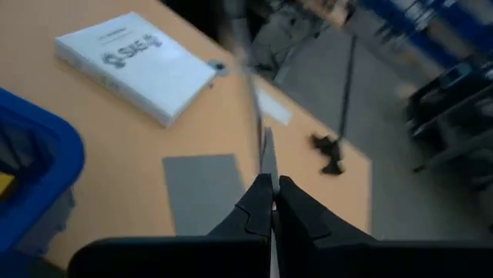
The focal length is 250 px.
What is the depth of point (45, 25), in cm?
57.2
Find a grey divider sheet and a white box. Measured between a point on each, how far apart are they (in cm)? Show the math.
Grey divider sheet: at (206, 189), depth ≈ 55.4 cm
White box: at (120, 50), depth ≈ 60.4 cm
Gap across the image ≈ 39.3 cm
Depth gap = 60.4 − 55.4 = 5.0 cm
Total distance = √(gap across the image² + depth gap²) = √(39.3² + 5.0²) = 39.6 cm
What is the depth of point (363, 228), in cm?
73.2
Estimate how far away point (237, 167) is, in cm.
62.7
